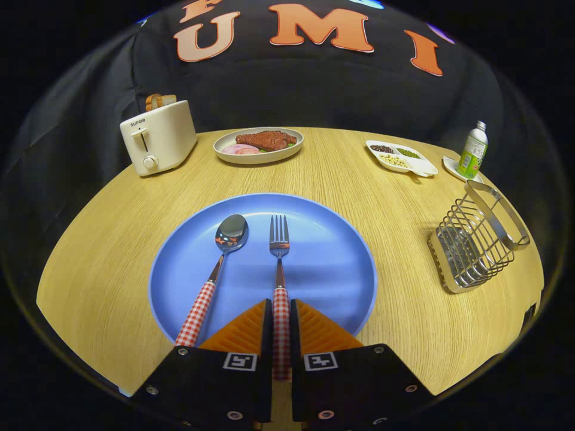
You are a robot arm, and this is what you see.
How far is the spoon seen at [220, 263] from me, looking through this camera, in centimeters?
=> It's 17.0 centimeters away.
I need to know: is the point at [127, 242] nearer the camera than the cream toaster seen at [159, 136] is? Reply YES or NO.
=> YES
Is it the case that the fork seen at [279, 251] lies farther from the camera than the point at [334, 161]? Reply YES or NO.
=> NO
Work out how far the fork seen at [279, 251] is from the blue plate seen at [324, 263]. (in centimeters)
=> The distance is about 4.8 centimeters.
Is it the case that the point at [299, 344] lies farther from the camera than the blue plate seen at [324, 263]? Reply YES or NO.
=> NO
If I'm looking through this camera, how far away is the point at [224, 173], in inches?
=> 13.7 inches from the camera.
